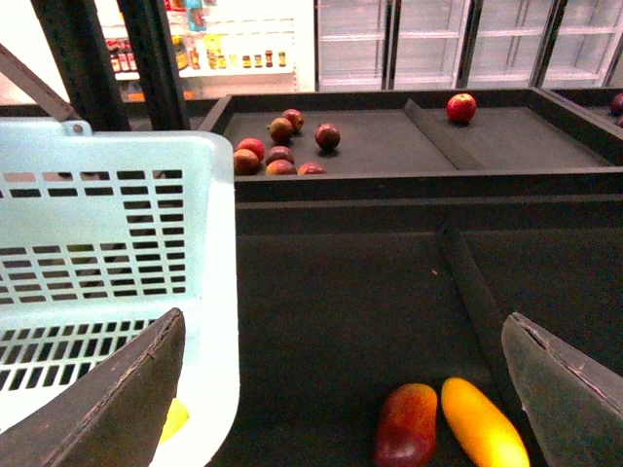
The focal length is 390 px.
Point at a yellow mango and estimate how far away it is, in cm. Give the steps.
Pixel: (483, 424)
Endpoints: (460, 444), (502, 412)
Span in the image = √((502 - 460)² + (444 - 412)²) = 53 px
Actual span ≈ 6.3 cm
Distance = focal length · actual span / span in the image = 390 · 6.3 / 53 = 46.4 cm
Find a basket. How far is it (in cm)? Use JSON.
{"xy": [116, 243], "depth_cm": 39.0}
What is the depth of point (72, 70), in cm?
73.0
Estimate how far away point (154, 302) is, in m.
0.428
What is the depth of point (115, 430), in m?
0.070
